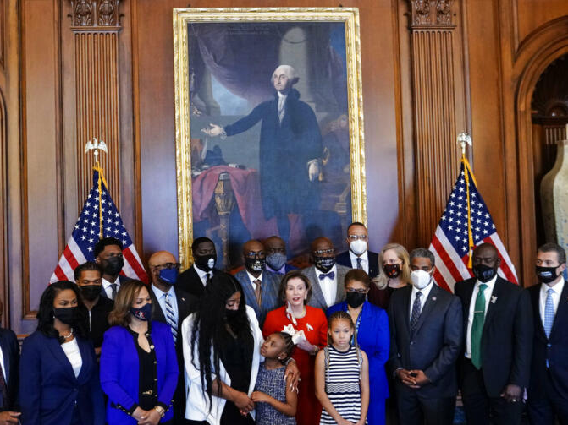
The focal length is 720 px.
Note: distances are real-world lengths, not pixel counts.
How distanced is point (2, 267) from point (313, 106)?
146 inches

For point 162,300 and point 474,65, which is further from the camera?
point 474,65

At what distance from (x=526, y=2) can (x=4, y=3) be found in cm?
568

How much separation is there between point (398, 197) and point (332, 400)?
10.4ft

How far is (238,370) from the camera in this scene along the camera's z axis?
5117mm

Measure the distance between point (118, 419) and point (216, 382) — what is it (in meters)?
0.71

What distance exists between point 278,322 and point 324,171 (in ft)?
8.43

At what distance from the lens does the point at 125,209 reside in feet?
24.9

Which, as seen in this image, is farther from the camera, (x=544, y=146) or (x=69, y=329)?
(x=544, y=146)

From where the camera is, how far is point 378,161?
7847mm

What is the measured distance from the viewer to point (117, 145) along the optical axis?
7.58m

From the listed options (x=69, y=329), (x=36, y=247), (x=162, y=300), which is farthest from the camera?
(x=36, y=247)

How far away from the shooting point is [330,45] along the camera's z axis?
7.85 m

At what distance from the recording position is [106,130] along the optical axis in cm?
758

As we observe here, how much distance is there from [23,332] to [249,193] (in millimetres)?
2754

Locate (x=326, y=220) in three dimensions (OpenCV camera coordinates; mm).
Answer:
(455, 91, 7726)

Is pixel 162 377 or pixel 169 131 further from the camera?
pixel 169 131

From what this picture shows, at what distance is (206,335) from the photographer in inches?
199

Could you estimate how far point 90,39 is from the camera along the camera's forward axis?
761 centimetres

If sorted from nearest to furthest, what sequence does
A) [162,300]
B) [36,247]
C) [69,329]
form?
[69,329] → [162,300] → [36,247]

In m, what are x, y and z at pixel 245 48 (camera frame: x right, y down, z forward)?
(-0.42, -1.78, 7.77)

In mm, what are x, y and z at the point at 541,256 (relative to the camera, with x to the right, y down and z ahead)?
(1999, 342, 5606)

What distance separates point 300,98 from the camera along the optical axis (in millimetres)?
7796
